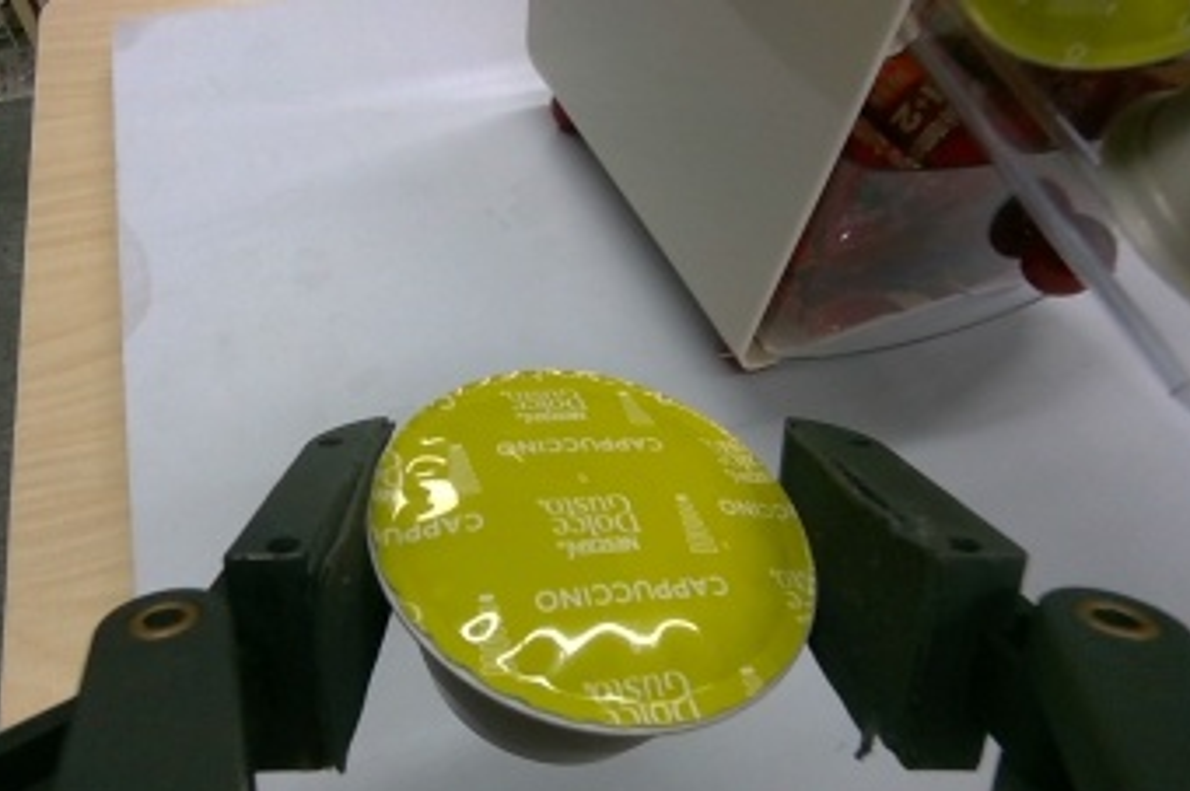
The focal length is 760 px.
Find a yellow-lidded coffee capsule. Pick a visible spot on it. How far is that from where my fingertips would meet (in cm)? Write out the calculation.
Where the fingertips would meet: at (590, 470), depth: about 11.4 cm
Yellow-lidded coffee capsule: at (593, 568), depth: about 8.3 cm
Forward = object depth - fingertip depth = 8.3 - 11.4 = -3.1 cm
Right of the fingertips: about -0.2 cm
Down from the fingertips: about 0.9 cm
Straight-line distance = sqrt(forward^2 + right^2 + down^2) = sqrt((-3.1)^2 + (-0.2)^2 + 0.9^2) = 3.2 cm
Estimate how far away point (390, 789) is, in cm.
15.5
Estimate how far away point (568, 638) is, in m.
0.077
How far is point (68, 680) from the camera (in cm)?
18.1
